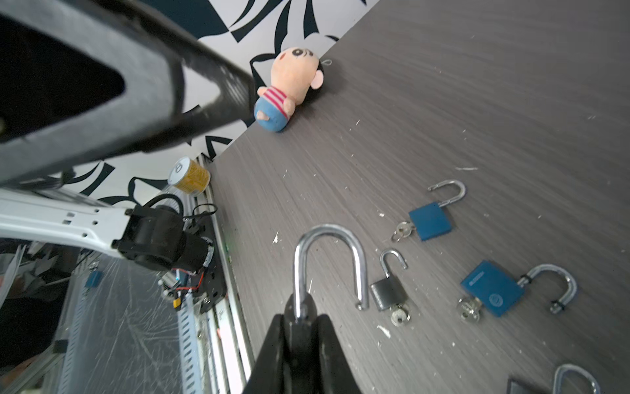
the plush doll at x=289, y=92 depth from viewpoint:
44.9 cm
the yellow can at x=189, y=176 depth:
52.0 cm
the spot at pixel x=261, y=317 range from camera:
33.7 cm
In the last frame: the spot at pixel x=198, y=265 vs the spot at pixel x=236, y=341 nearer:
the spot at pixel x=236, y=341
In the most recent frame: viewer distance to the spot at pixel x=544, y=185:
23.8 cm
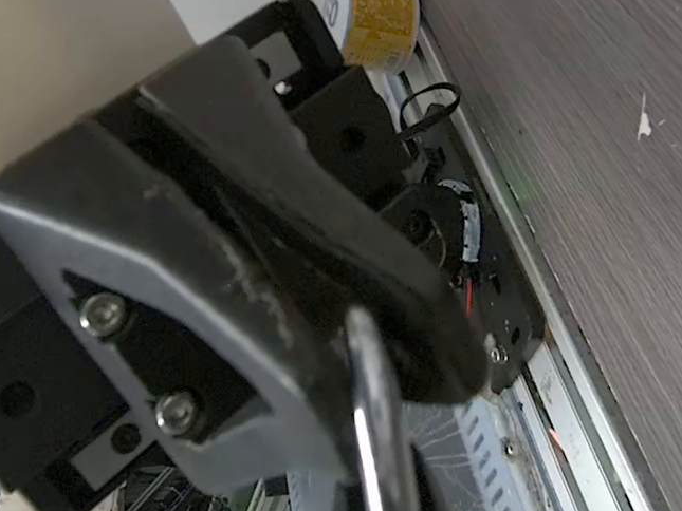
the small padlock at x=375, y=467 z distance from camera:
7.4 cm
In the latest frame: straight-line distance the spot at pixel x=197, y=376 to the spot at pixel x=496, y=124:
36.4 cm
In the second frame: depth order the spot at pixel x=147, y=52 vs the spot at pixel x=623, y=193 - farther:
the spot at pixel x=623, y=193
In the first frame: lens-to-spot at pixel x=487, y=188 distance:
26.3 cm
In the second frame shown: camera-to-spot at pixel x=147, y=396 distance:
12.8 cm
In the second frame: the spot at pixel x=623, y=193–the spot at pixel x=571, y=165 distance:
4.5 cm
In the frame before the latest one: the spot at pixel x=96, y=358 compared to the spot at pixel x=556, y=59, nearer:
the spot at pixel x=556, y=59
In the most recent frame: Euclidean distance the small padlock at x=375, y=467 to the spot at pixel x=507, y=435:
37.1 cm
